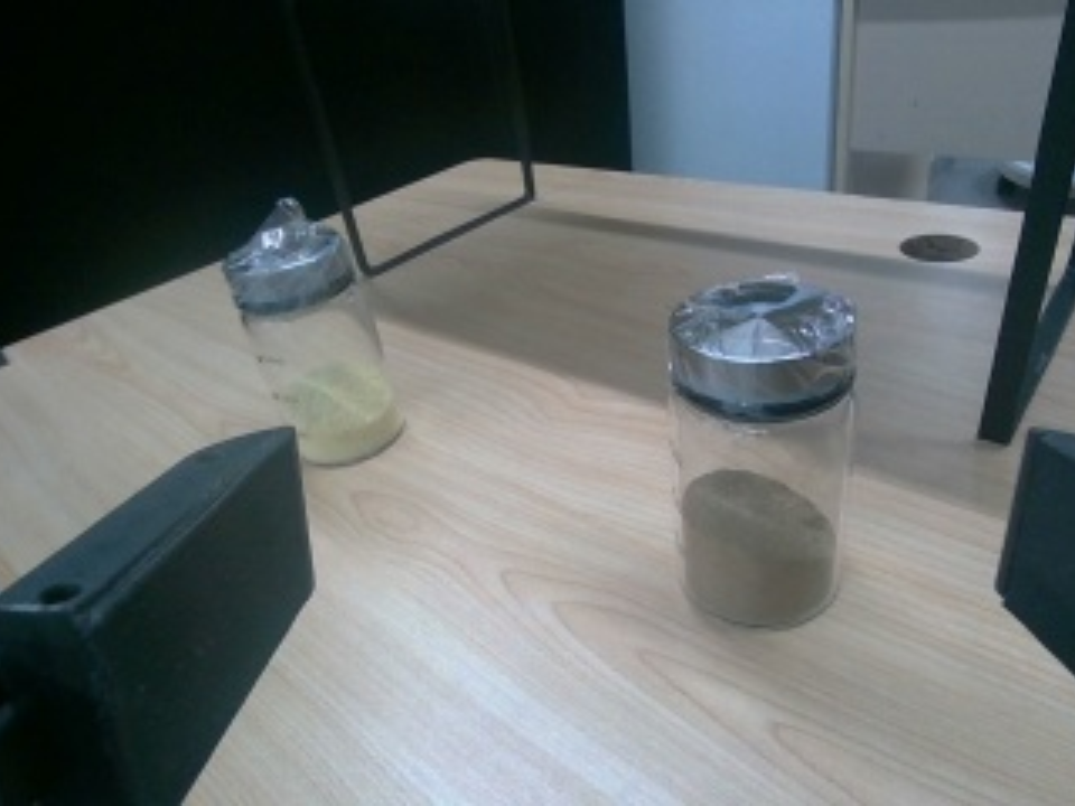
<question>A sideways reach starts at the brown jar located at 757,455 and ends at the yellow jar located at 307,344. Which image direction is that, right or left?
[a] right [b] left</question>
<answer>[b] left</answer>
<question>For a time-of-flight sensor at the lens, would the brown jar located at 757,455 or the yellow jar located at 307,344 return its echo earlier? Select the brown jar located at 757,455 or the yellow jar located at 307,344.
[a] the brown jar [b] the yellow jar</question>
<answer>[a] the brown jar</answer>
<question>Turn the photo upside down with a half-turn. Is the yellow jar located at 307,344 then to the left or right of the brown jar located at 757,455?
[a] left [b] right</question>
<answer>[b] right</answer>
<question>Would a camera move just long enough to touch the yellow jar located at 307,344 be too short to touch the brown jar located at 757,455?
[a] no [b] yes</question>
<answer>[a] no</answer>
